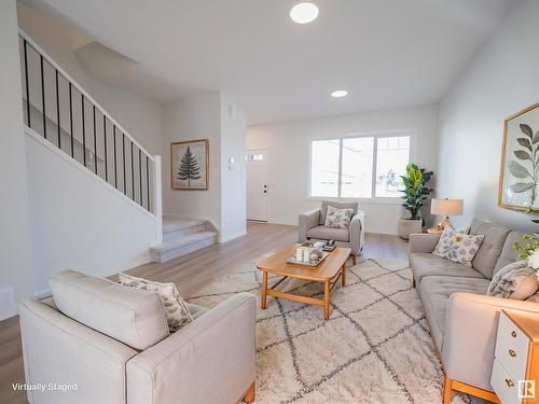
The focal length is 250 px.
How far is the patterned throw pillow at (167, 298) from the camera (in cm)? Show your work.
Edge pixels: (120, 272), (179, 328)
Physical size ≈ 37.6 cm
Size in pixels = √((179 − 120)² + (328 − 272)²) = 81 px
Depth = focal length × physical size / size in pixels = 250 × 37.6 / 81 = 116.0 cm
